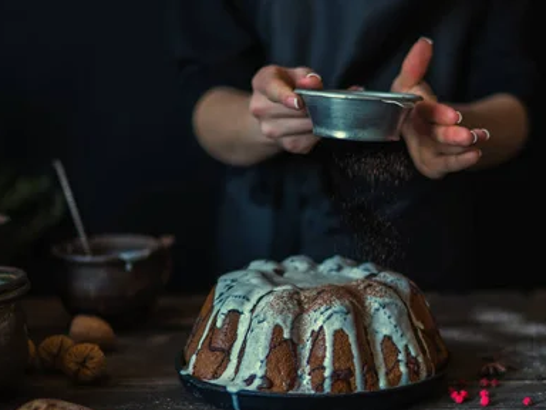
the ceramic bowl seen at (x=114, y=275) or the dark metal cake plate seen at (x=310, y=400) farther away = The ceramic bowl
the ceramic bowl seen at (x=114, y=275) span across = 12.2 cm
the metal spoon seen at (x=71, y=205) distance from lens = 161.9 cm
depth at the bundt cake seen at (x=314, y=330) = 129.8 cm
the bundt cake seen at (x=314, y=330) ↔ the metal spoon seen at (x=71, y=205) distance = 43.5 cm
